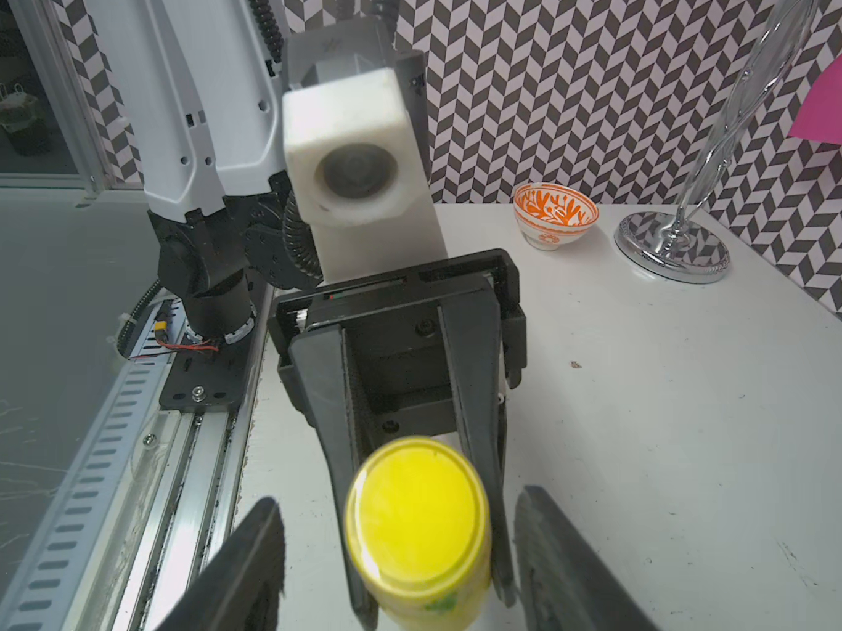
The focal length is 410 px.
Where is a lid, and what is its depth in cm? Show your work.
Location: (416, 511)
Endpoints: (346, 516), (487, 516)
Size in pixels = 487 - 346 = 141 px
Actual size ≈ 3.1 cm
Distance = focal length · actual size / size in pixels = 410 · 3.1 / 141 = 9.0 cm
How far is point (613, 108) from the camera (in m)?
0.64
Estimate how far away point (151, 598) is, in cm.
27.0
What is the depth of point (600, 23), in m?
0.57
